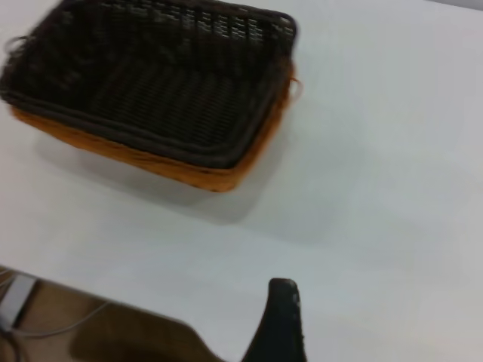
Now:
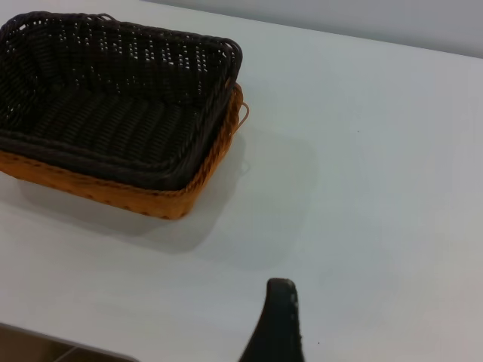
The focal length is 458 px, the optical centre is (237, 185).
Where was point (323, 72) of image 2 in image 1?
[380, 41]
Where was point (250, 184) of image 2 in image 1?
[298, 160]
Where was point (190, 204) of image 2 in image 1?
[239, 181]
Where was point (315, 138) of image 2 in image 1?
[367, 113]
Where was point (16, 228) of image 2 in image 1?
[77, 196]
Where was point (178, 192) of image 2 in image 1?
[228, 171]
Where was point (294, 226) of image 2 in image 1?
[341, 205]
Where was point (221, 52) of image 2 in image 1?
[276, 26]
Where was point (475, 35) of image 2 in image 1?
out of view
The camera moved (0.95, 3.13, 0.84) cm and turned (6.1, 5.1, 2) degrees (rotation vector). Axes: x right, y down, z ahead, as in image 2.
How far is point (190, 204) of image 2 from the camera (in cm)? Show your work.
In image 1: (239, 181)
Lens distortion: small
With the camera's turn undone = (239, 181) rotated by (-6.1, -5.1, -2) degrees = (199, 231)
Parallax in y = 231 - 204 = 27 px
Pixels from centre = 231 - 185 = 46 px
Depth = (focal length × move down - pixels from centre × move ahead) / parallax = (458 × 3.13 - 46 × 0.84) / 27 = (1433.54 - 38.64) / 27 = 1394.9 / 27 = 51.7 cm
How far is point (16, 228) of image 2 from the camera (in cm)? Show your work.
In image 1: (77, 196)
Lens distortion: small
With the camera's turn undone = (77, 196) rotated by (-6.1, -5.1, -2) degrees = (29, 253)
Parallax in y = 253 - 228 = 25 px
Pixels from centre = 253 - 185 = 68 px
Depth = (focal length × move down - pixels from centre × move ahead) / parallax = (458 × 3.13 - 68 × 0.84) / 25 = (1433.54 - 57.12) / 25 = 1376.42 / 25 = 55.1 cm
